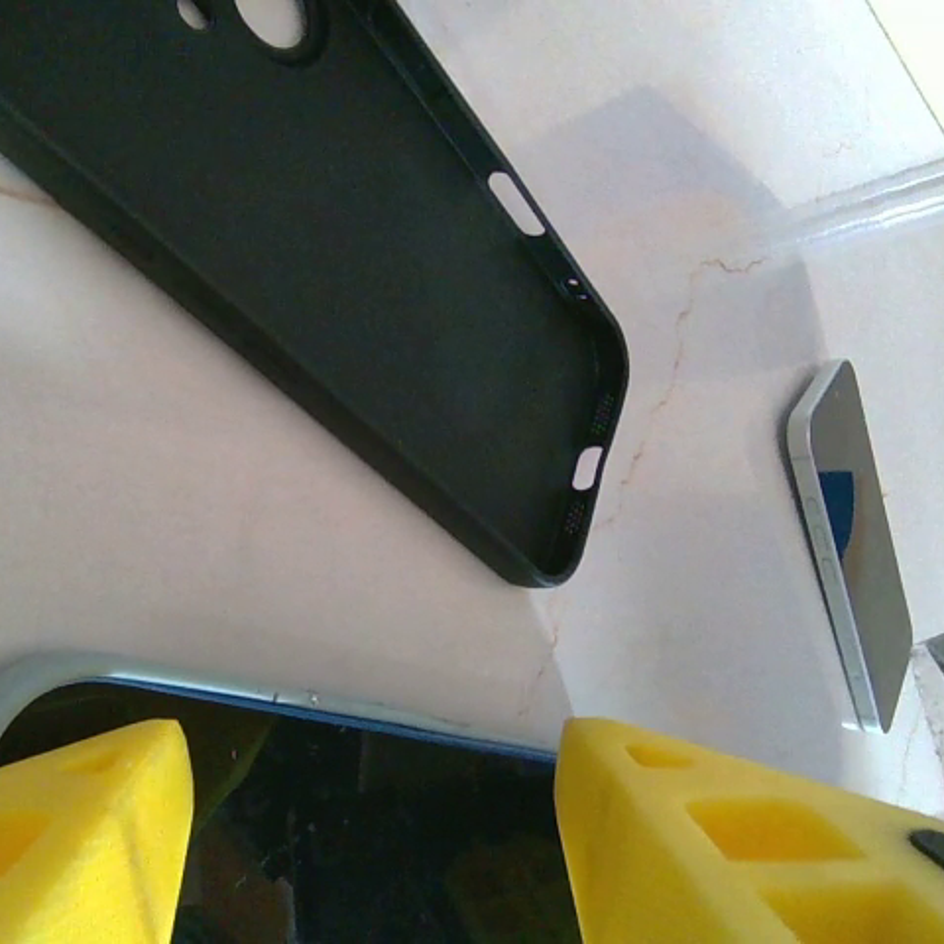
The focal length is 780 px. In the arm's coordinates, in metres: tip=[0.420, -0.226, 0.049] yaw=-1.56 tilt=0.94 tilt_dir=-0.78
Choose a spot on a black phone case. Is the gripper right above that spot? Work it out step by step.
Black phone case: at (319, 219)
Where the gripper would land: (244, 733)
Offset right in the picture ≈ 0.014 m
Offset up in the picture ≈ 0.085 m
Picture right, in the arm's axes = (cos(yaw), sin(yaw)) = (cos(-1.56), sin(-1.56)) = (0.011, -1.000)
Picture up, in the arm's axes = (-sin(yaw), cos(yaw)) = (1.000, 0.011)
Move = offset right × picture right + offset up × picture up = 0.014 × (0.011, -1.000) + 0.085 × (1.000, 0.011) = (0.085, -0.013) m
Target = tip + move = (0.420, -0.226) + (0.085, -0.013) = (0.505, -0.239) m
Length of the move = √(0.085² + (-0.013)²) = 0.086 m
Lined up (within 0.02 m)? 0.086 ≥ 0.02, so no
